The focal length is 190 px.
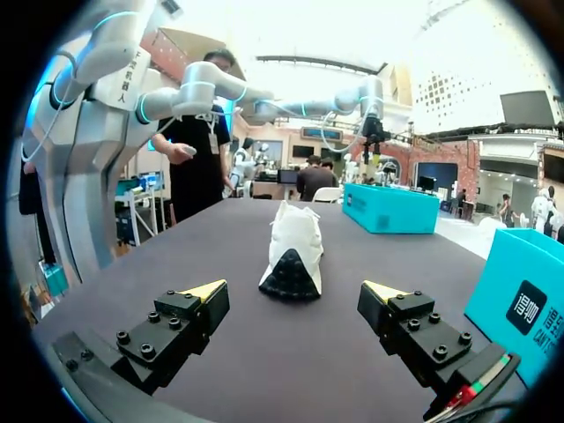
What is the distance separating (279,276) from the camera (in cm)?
23.3

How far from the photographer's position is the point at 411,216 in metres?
0.556

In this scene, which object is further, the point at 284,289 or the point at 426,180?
the point at 426,180

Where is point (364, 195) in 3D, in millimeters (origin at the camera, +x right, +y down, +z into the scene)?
(248, -77, 631)

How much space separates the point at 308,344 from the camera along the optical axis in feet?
0.547

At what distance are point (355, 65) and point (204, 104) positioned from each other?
697.5cm

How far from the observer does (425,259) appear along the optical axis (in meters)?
0.371

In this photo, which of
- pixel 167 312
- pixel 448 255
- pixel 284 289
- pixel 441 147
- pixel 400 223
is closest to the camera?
pixel 167 312

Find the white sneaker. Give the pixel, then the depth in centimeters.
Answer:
(293, 251), 22.4 centimeters

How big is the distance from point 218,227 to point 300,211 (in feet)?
1.271

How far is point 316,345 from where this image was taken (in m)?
0.165

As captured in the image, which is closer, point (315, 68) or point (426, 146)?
point (315, 68)

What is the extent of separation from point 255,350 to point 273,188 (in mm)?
2684

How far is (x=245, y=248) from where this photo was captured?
403mm

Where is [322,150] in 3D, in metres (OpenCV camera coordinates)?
(1.065, -2.547, 6.761)

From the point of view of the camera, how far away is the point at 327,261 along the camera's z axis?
370 millimetres

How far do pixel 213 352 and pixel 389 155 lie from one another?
7145 mm

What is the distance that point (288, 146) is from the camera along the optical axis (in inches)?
264.39

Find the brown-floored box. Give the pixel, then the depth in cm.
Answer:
(392, 212), 55.0 cm
